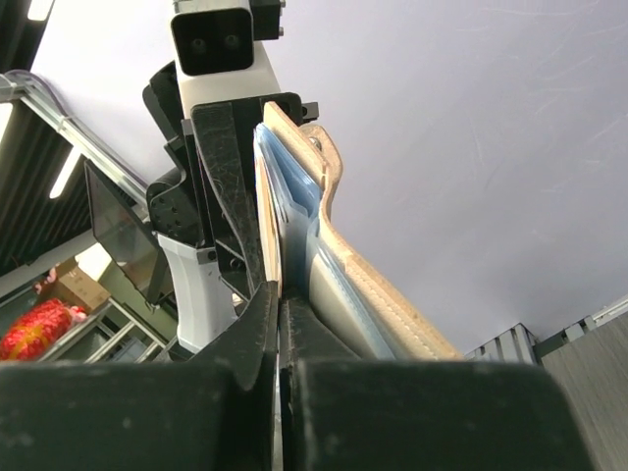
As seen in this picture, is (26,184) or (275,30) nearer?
(275,30)

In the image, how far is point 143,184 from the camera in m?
0.756

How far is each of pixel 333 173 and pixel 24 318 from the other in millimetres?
4178

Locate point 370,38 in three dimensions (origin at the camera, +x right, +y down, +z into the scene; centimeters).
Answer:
(7.6, -26.9, 58.8)

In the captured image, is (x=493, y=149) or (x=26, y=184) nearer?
(x=493, y=149)

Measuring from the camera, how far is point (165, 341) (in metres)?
4.252

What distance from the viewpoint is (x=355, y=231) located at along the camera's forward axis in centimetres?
71.0

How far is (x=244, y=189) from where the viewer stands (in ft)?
0.697

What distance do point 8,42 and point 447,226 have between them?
260.8 cm

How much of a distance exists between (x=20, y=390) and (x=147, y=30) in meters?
0.738

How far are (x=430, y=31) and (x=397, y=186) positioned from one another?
0.709 feet

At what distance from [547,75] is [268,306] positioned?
22.98 inches

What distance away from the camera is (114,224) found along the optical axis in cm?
71.2

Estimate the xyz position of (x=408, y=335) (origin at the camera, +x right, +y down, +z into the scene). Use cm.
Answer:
(2.0, 2.1, 9.2)

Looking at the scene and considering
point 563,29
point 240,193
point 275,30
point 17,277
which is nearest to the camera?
point 240,193

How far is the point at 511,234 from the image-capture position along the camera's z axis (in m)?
0.651

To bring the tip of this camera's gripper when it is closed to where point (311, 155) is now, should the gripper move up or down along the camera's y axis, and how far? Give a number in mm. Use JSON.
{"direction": "up", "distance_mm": 46}

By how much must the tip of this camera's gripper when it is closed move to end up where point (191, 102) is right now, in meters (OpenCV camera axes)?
(-0.057, -0.096, 0.089)

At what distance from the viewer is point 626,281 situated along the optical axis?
0.637m

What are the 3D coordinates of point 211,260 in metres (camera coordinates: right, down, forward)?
(-0.065, 0.016, 0.264)

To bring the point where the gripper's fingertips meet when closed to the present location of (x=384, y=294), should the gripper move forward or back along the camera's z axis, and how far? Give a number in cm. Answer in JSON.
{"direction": "back", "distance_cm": 4.9}

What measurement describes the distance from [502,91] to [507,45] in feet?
0.184

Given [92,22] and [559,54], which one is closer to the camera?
[559,54]

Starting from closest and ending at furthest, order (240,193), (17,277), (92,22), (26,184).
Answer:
1. (240,193)
2. (92,22)
3. (26,184)
4. (17,277)

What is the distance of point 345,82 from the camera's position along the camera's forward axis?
0.617 metres

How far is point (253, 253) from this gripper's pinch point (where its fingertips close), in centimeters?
5.2

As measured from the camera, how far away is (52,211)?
151.96 inches
